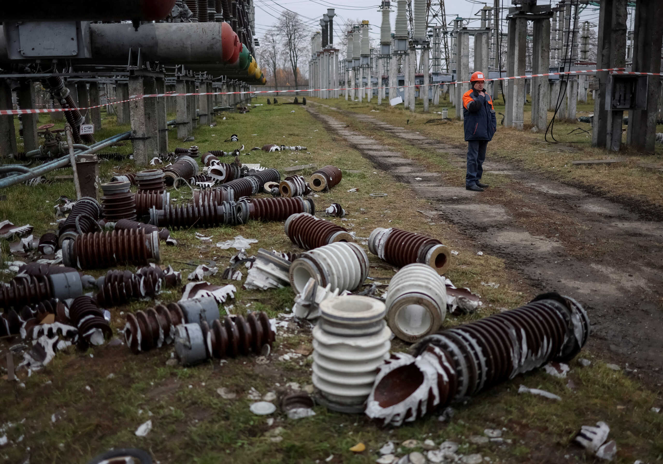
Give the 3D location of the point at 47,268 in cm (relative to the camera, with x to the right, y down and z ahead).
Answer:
(-257, 33, 530)

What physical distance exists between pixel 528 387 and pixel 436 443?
3.02 feet

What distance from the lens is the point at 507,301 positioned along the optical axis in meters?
5.05

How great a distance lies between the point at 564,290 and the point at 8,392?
4547 mm

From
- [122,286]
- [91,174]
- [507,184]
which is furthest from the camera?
[507,184]

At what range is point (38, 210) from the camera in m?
8.38

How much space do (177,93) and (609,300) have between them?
14690mm

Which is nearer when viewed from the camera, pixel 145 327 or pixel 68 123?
pixel 145 327

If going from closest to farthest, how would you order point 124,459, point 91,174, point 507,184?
point 124,459 → point 91,174 → point 507,184

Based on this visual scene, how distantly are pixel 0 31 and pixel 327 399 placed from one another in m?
11.7

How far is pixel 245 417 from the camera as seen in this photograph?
10.8 feet

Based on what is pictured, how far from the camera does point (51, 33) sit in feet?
29.0

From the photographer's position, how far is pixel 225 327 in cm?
398

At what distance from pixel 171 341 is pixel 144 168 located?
876 centimetres

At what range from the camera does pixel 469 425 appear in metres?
3.23

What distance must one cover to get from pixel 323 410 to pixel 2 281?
3.57 m

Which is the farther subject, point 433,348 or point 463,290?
point 463,290

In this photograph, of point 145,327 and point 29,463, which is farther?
point 145,327

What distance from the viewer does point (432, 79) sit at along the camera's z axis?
42312 mm

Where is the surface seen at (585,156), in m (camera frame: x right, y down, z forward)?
(5.95, -1.77, 13.71)

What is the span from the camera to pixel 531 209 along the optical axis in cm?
884

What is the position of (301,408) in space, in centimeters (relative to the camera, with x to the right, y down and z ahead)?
(-17, 101, 334)

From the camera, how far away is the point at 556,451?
3043 millimetres
